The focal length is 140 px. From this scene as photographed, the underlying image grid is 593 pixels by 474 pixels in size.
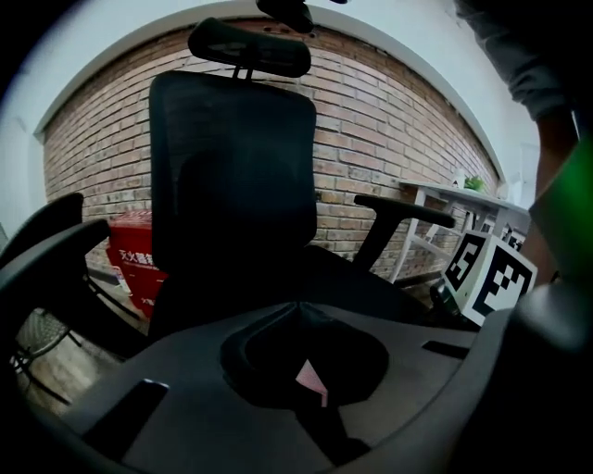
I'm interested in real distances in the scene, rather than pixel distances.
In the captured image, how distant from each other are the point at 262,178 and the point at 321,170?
0.923ft

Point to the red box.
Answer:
(140, 264)

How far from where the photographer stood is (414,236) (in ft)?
1.811

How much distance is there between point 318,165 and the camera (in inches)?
21.04

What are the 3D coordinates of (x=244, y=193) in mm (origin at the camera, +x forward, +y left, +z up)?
(353, 141, 107)

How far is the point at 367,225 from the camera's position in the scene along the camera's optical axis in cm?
68.0

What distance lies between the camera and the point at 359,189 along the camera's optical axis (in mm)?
600

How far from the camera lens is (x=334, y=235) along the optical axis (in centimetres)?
66.7

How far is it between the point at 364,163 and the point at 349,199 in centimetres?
18.1

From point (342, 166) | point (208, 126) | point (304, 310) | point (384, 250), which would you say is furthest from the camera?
point (384, 250)

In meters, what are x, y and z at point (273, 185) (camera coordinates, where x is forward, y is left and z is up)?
(0.388, 0.066, 0.137)

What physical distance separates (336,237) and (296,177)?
1.247ft

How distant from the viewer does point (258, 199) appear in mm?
376

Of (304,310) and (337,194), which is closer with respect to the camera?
(304,310)

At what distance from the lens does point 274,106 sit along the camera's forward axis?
0.355 metres

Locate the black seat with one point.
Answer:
(352, 279)

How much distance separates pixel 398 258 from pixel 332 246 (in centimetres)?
37.1

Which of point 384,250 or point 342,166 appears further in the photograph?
point 384,250

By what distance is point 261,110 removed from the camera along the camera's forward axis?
1.106 feet
